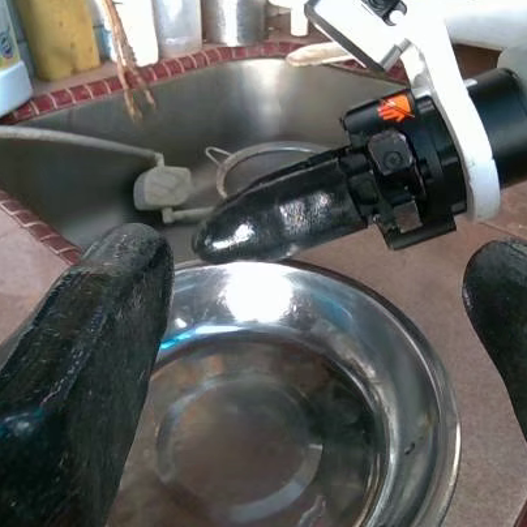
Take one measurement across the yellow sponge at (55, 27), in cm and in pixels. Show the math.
Physical span ≈ 6.7 cm
Edge pixels: (26, 36), (91, 17)
Span in the image = √((91 − 26)² + (36 − 17)²) = 68 px
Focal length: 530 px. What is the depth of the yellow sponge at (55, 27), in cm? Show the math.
Depth = focal length × physical span ÷ span in the image = 530 × 6.7 ÷ 68 = 52.2 cm
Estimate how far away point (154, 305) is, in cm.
9.0
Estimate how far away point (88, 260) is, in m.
0.082
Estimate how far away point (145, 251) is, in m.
0.091
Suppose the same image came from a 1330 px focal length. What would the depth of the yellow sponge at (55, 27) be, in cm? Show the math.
Depth = focal length × physical span ÷ span in the image = 1330 × 6.7 ÷ 68 = 131.0 cm
